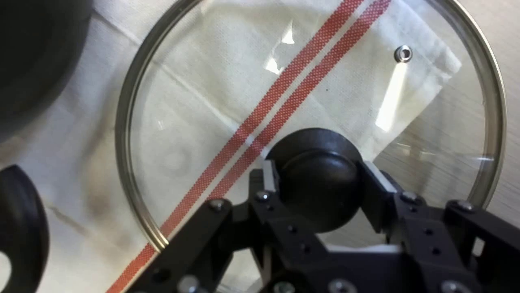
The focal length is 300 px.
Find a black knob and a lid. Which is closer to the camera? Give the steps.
Black knob: pixel (317, 191), depth: about 14.9 cm
Lid: pixel (325, 110), depth: about 21.4 cm
Comparison: 14.9 < 21.4
Closer: black knob
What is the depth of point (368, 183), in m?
0.149
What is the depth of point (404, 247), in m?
0.095
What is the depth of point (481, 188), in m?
0.201
